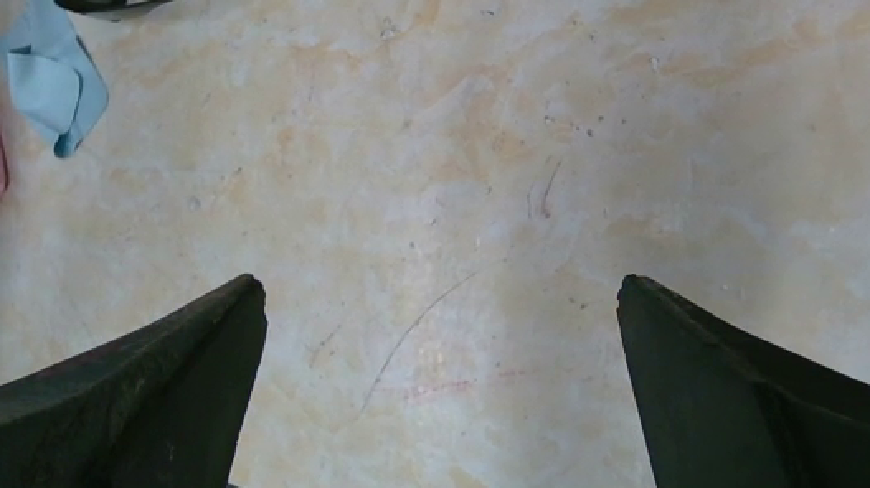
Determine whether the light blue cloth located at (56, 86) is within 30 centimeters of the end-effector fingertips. no
